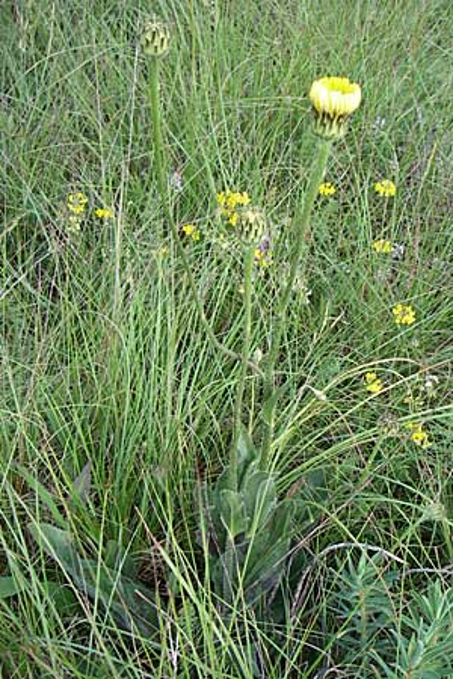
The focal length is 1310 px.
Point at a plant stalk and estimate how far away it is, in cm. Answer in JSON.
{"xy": [289, 287], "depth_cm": 82.5}
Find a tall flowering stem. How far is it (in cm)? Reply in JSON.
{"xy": [156, 50], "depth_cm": 82.4}
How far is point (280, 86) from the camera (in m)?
1.445
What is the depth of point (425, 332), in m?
1.169
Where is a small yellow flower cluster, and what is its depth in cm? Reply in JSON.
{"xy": [76, 210], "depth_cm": 123.2}
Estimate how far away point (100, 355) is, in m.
1.085
